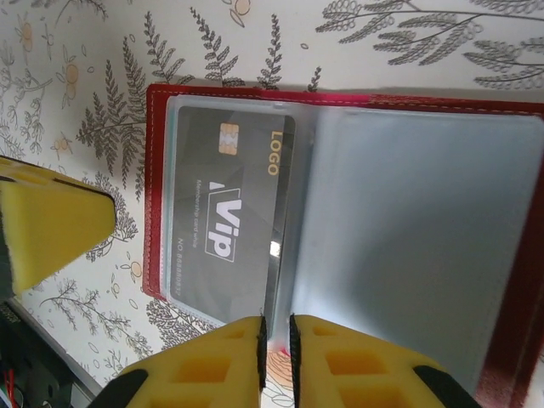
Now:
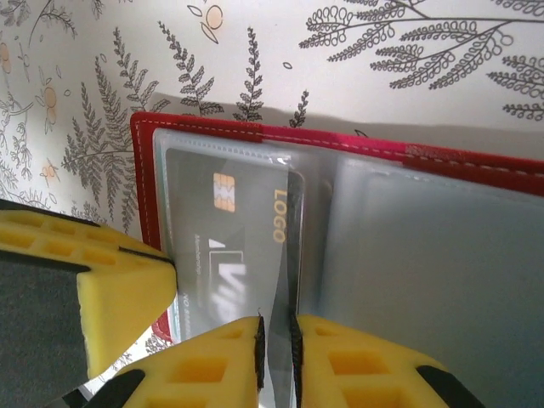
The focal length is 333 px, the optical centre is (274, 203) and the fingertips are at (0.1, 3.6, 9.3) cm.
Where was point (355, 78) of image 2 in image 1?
[361, 57]
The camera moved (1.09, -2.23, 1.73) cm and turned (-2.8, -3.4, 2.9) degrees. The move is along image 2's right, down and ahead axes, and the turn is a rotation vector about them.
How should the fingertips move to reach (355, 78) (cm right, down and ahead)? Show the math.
Match in image 1: (361, 57)
Lens distortion: small
Without the rotation = (361, 57) rotated by (2.8, 3.4, -2.9) degrees = (377, 29)
Shift in y = 29 - 78 = -49 px
Pixels from centre = 29 - 203 = -174 px
Depth = (focal length * move down - pixels from centre * move ahead) / shift = (333 * (-2.23) - (-174) * 1.73) / (-49) = (-742.59 - (-301.02)) / (-49) = -441.57 / (-49) = 9.0 cm
Right of the camera = (x - centre x) * depth / focal length = (355 - 274) * 9.0 / 333 = 2.2 cm
Down from the camera = (y - centre y) * depth / focal length = (78 - 203) * 9.0 / 333 = -3.4 cm
Offset = (right, down, depth) - fingertips = (2.2, -3.4, 9.0) - (0.1, 3.6, 9.3) = (2.1, -7.0, -0.3) cm
Would the fingertips close on that exact spot? no
